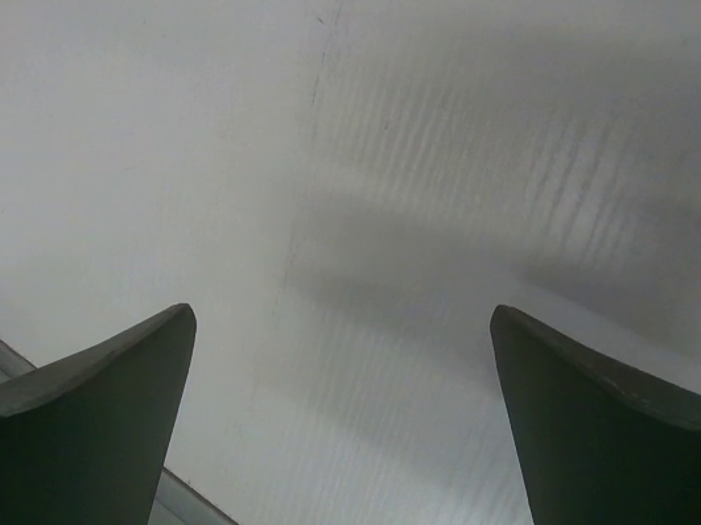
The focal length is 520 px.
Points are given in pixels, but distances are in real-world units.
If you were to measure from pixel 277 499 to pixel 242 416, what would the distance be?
0.040m

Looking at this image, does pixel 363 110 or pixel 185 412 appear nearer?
pixel 363 110

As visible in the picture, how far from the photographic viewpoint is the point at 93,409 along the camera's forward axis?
9.1 centimetres

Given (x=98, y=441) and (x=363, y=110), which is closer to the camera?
(x=98, y=441)

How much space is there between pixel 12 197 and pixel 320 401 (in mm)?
241

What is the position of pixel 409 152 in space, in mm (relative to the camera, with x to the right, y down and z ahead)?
(21, -38, 179)

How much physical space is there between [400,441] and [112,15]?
0.784 feet

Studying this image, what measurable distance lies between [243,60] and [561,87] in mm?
126

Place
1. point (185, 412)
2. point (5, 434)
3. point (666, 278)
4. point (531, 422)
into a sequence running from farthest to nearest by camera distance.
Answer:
point (185, 412) > point (666, 278) > point (531, 422) > point (5, 434)

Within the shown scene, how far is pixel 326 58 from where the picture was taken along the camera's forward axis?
0.627 ft

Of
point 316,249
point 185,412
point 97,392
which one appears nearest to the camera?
point 97,392

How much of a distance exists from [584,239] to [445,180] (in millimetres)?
47

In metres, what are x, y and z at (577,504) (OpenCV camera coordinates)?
(0.043, 0.046, 0.097)

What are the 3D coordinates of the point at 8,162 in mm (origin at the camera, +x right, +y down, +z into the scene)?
(-210, -61, 310)

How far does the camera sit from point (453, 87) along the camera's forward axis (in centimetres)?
16.9

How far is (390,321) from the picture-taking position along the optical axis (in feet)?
0.621

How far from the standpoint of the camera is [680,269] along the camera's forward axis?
0.143 metres

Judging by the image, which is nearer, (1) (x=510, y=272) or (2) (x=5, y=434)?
(2) (x=5, y=434)

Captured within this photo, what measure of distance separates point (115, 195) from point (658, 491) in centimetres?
25.9

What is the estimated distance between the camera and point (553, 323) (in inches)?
6.34

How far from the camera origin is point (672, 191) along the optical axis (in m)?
0.142

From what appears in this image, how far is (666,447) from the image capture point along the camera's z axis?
0.071 metres

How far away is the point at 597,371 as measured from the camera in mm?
96
